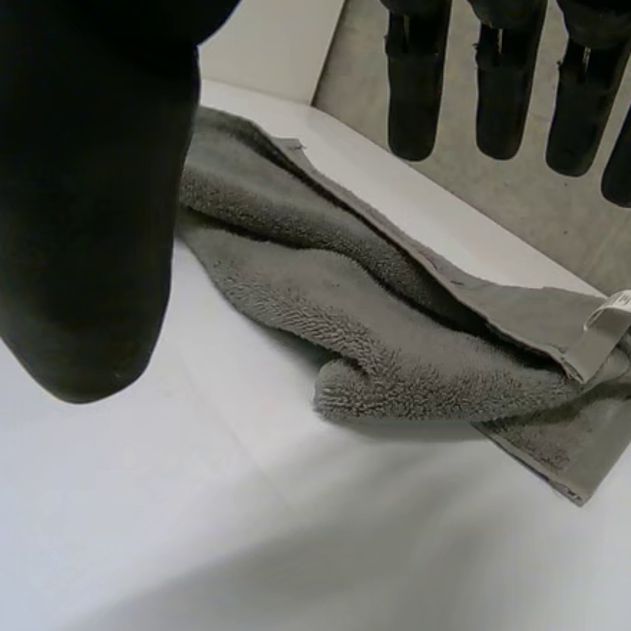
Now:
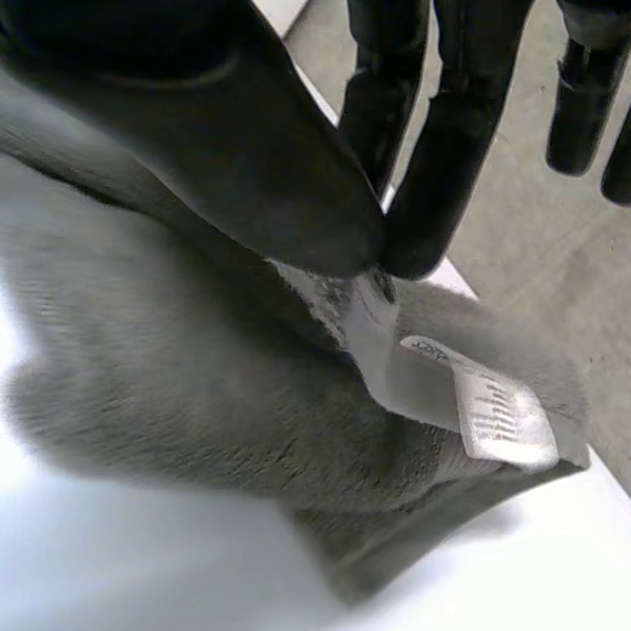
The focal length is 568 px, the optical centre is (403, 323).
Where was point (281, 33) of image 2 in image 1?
[311, 94]
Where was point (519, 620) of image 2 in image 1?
out of view
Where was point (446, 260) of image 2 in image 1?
[522, 242]
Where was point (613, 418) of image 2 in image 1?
out of view
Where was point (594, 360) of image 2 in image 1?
out of view
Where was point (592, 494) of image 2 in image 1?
out of view
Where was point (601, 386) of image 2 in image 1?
out of view
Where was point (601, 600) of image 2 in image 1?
out of view
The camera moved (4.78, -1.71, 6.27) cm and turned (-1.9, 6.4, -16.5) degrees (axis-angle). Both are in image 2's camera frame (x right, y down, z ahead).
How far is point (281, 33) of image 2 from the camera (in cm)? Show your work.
In image 1: (311, 94)
Lens distortion: small
Without the rotation = (311, 94) rotated by (1.9, -6.4, 16.5) degrees = (318, 41)
Disparity in x = 318 - 281 = 37 px
Pixels from centre = 318 - 403 = -85 px
Depth = (focal length * move right - pixels from centre * move ahead) / disparity = (568 * 4.78 - (-85) * 6.27) / 37 = (2715.04 - (-532.95)) / 37 = 3247.99 / 37 = 87.8 cm
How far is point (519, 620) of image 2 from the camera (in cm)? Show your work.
In image 1: out of view, so can't triangulate
Estimated depth: about 32.1 cm
